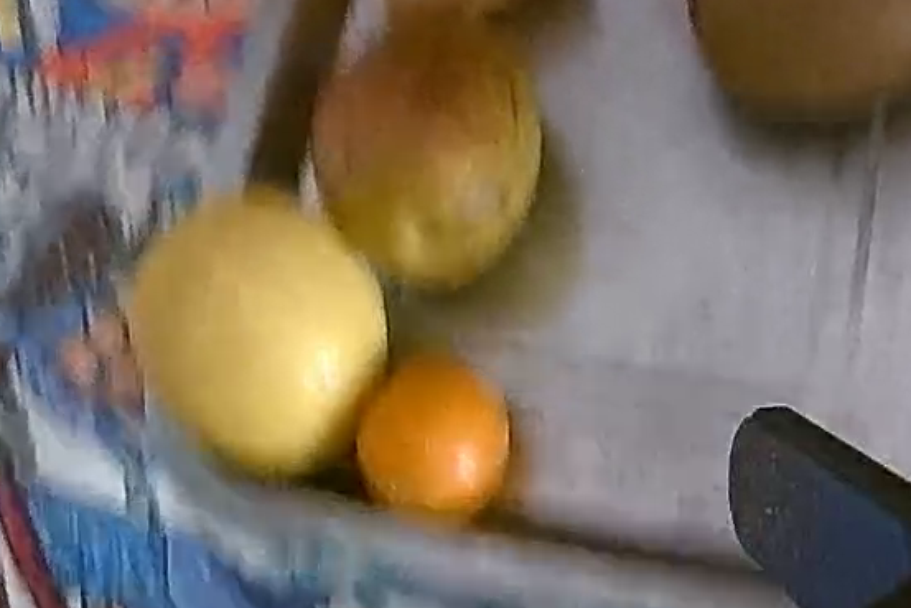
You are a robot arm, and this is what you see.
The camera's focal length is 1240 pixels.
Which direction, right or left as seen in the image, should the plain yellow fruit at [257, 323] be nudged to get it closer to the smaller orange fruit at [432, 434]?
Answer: right
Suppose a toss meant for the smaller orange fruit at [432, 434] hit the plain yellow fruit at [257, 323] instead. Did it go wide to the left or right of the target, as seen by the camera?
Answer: left
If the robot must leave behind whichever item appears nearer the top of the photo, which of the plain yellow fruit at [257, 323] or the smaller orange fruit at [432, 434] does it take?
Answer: the smaller orange fruit
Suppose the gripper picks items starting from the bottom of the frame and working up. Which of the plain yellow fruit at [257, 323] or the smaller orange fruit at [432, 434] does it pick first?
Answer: the smaller orange fruit
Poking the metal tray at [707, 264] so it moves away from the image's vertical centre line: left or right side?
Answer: left
